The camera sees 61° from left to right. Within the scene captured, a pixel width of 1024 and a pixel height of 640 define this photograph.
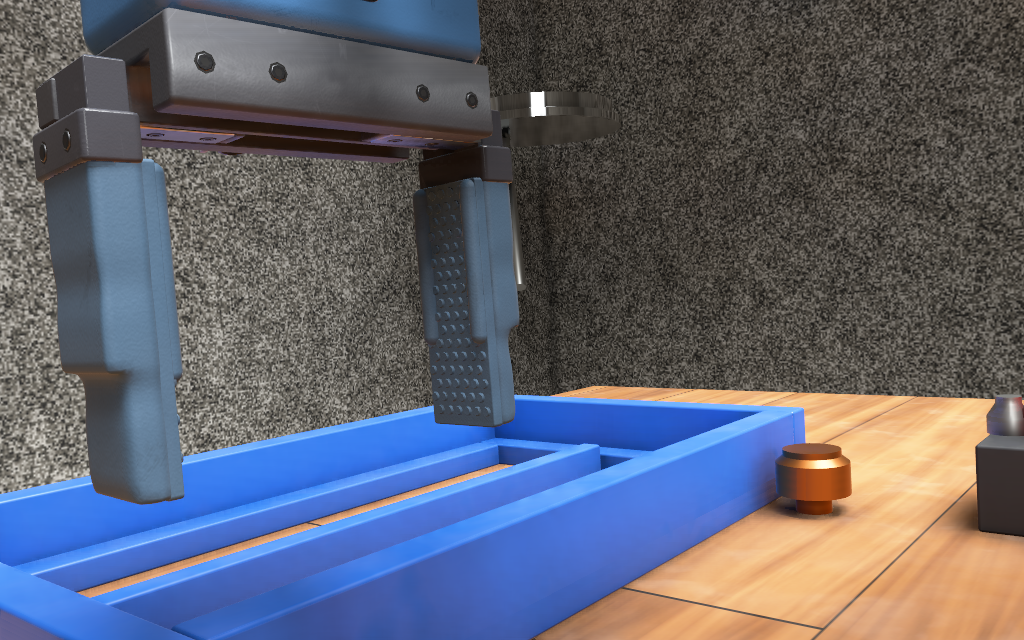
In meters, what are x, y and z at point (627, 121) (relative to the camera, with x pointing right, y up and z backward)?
(0.392, 0.674, -2.942)

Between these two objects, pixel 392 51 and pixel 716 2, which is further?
pixel 716 2

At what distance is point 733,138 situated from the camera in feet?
8.877

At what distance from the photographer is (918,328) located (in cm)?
240.1

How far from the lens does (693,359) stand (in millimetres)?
2846

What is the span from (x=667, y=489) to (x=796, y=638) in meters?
0.120

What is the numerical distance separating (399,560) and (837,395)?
0.842 metres

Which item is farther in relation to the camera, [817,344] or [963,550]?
[817,344]

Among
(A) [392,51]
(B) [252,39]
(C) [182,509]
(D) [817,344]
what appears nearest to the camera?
(B) [252,39]

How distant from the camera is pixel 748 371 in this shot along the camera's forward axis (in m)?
2.727

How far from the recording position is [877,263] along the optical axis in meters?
2.458

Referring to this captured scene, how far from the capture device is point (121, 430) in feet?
0.609

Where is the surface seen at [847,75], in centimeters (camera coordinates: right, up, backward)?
(95.9, 69.9, -247.5)

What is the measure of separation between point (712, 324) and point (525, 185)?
2.746ft

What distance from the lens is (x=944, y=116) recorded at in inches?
91.46

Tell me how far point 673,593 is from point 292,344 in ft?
6.581

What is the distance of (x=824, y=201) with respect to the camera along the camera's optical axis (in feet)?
8.335

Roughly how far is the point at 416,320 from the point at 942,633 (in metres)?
2.363

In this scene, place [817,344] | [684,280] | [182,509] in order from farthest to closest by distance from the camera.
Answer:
[684,280] > [817,344] > [182,509]

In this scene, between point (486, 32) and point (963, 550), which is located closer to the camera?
point (963, 550)

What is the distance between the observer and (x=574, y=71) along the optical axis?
10.056 feet

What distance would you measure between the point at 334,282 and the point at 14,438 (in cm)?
90.4

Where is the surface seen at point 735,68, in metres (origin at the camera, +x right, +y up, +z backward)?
(0.693, 0.780, -2.686)
